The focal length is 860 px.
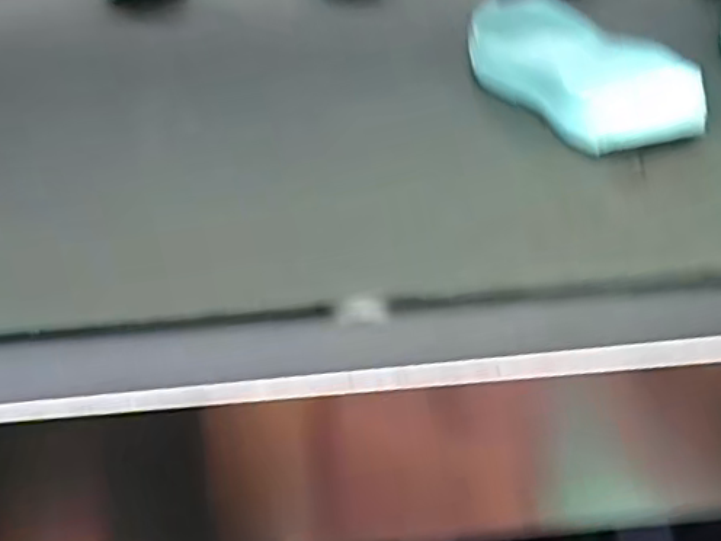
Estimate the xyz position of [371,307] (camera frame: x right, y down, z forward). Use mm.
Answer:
(5, 16, 375)

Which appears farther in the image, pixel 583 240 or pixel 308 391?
pixel 583 240

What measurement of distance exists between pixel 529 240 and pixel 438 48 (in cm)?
28.6

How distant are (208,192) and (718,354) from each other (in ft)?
1.158

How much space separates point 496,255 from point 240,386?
149 millimetres

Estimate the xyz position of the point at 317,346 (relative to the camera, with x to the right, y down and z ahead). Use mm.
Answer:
(-17, 32, 356)

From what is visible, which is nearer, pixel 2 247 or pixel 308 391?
pixel 308 391

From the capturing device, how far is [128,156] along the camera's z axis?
55.8 cm

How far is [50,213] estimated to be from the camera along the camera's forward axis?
51.2cm

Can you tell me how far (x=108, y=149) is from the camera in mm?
556

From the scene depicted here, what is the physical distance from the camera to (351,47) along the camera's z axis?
2.148 feet

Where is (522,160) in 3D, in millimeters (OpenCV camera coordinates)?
(94, -63, 492)

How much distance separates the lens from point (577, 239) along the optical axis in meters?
0.406

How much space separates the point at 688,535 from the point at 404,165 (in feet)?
1.514

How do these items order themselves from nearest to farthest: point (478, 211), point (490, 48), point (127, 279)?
1. point (478, 211)
2. point (127, 279)
3. point (490, 48)

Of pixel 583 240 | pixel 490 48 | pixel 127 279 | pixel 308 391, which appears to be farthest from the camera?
pixel 490 48

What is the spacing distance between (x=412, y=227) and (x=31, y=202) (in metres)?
0.226

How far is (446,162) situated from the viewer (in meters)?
0.511

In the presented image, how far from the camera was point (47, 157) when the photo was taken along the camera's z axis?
53.7cm

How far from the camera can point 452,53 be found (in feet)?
2.108

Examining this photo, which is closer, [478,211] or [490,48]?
[478,211]

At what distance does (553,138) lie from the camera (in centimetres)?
50.1

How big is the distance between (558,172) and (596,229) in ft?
0.215
